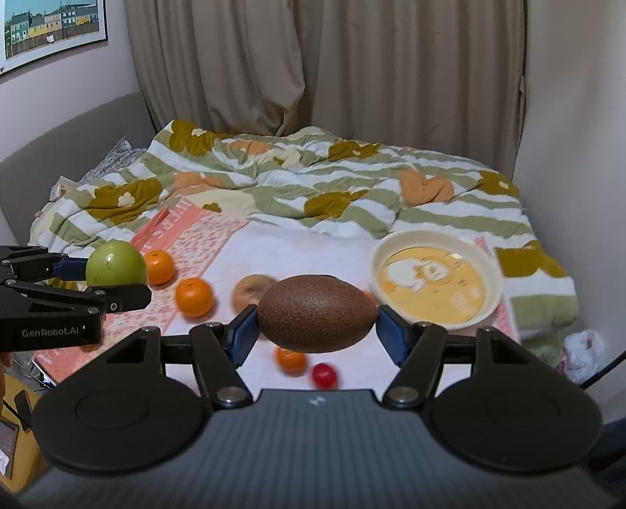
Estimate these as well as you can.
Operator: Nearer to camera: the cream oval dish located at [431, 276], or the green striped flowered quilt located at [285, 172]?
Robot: The cream oval dish.
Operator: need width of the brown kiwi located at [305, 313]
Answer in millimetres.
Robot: 37 millimetres.
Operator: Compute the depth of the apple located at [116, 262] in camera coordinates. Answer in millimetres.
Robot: 174 millimetres.
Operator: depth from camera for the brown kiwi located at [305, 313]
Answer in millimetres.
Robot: 125 millimetres.
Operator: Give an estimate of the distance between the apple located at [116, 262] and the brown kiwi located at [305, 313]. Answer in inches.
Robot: 5.8 inches.
